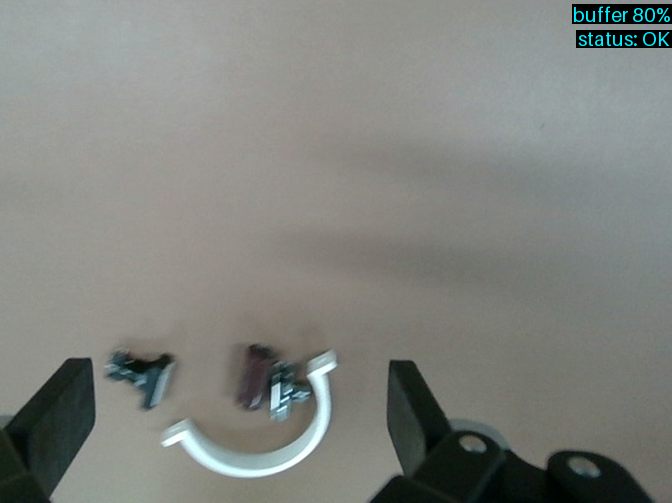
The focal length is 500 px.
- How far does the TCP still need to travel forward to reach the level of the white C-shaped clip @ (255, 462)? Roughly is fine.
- 35 centimetres.
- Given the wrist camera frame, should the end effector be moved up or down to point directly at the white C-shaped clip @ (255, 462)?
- Down.
